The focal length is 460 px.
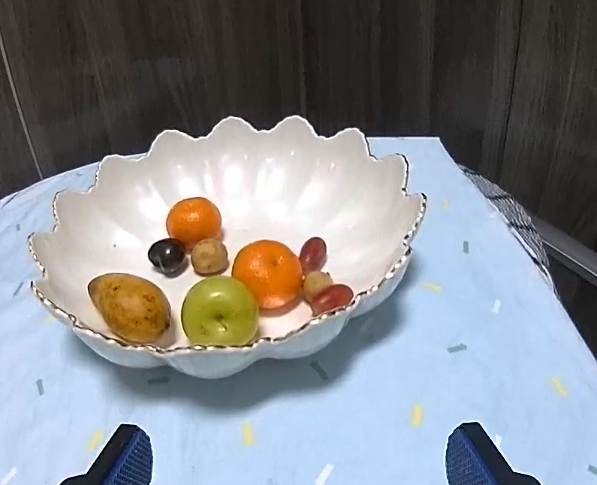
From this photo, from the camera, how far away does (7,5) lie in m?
0.428

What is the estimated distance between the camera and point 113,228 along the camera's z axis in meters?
0.379

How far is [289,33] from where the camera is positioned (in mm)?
693

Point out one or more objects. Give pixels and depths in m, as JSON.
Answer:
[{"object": "blue cloth", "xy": [293, 425], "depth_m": 0.245}, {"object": "white bowl", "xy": [293, 178], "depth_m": 0.414}]

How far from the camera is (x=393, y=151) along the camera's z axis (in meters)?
0.500

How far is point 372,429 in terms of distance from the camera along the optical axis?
0.238 m

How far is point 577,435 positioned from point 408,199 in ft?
0.625

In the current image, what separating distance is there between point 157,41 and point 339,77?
0.274 m

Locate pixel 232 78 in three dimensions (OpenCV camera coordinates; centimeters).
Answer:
(-10.0, -25.4, 67.6)

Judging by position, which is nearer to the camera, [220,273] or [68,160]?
[220,273]

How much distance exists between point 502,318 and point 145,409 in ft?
0.798

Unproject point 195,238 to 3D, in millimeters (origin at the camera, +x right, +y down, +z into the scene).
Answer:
(-80, -4, 356)

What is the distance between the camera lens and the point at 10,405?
0.256 meters

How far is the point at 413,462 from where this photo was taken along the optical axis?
0.717ft

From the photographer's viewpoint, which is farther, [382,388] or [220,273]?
[220,273]

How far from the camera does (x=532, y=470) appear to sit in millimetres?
203

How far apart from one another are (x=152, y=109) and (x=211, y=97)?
3.74 inches
